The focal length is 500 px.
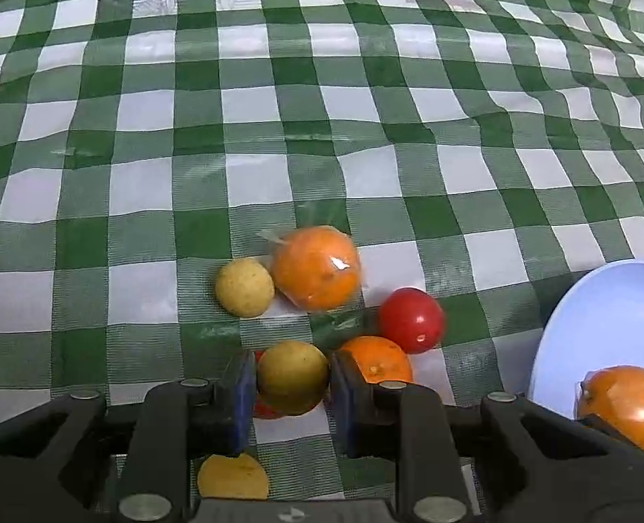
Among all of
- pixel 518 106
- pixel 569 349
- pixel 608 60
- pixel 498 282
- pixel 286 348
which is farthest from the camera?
pixel 608 60

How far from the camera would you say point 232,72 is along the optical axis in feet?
0.958

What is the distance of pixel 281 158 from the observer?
0.872 feet

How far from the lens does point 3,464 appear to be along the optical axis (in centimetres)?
6.0

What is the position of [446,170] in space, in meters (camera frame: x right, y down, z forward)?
(0.073, -0.052, 0.282)

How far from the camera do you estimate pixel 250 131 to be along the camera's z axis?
272 millimetres

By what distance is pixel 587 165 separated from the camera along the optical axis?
0.306m

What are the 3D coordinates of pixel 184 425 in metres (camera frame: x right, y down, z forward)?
(-0.024, 0.029, 0.083)

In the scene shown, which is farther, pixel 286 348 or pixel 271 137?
pixel 271 137

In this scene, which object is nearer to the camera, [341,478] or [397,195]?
[341,478]

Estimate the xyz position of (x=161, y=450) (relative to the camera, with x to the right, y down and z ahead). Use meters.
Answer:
(-0.026, 0.031, 0.074)

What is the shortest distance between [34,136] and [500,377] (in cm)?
28.3

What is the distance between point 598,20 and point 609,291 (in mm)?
323

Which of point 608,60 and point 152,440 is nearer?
point 152,440

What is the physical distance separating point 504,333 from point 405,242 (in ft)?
0.231

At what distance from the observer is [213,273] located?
23.2 cm

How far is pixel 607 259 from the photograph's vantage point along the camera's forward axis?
27.3cm

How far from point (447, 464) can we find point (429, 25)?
0.338 metres

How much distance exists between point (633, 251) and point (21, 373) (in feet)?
1.154

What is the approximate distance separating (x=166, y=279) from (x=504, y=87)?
26.6 cm

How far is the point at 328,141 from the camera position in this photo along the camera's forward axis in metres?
0.277

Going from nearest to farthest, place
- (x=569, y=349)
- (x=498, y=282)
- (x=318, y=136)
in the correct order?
1. (x=569, y=349)
2. (x=498, y=282)
3. (x=318, y=136)

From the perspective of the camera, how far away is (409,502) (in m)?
0.063
